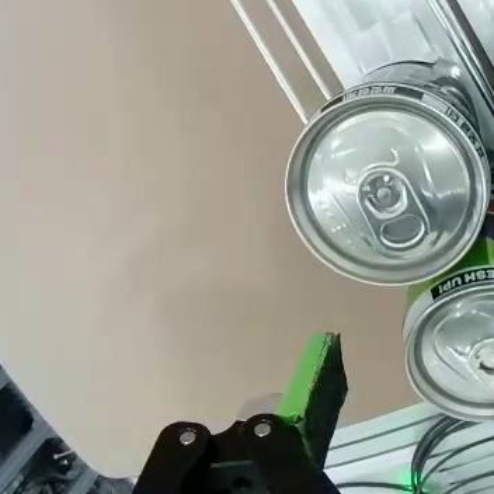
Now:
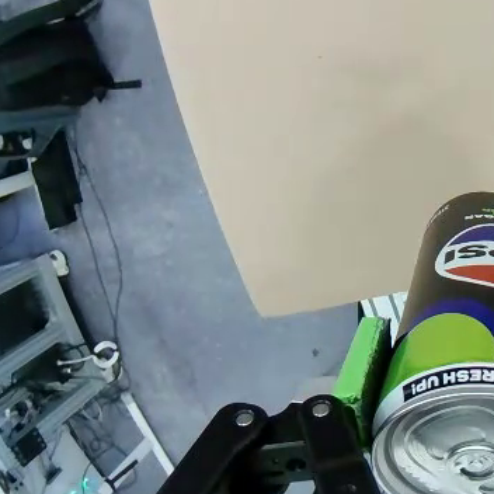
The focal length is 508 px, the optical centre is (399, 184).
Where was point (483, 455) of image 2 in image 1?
moved
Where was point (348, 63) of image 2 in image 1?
[42, 251]
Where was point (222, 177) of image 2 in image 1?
[12, 363]
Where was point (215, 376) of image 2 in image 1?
hidden
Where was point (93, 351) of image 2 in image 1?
hidden
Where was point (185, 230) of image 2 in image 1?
hidden
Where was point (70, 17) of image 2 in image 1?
out of view
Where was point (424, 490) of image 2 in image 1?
moved
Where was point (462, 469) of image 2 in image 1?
moved
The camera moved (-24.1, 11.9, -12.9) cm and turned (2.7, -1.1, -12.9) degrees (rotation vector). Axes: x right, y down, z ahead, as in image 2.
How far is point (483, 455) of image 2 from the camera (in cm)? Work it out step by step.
Same point in image 1: it moved, so can't triangulate
Depth ≈ 9.7 cm
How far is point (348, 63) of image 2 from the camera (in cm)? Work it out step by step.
Same point in image 1: (42, 251)
Lens distortion: too large to triangulate
Depth ≈ 47.1 cm
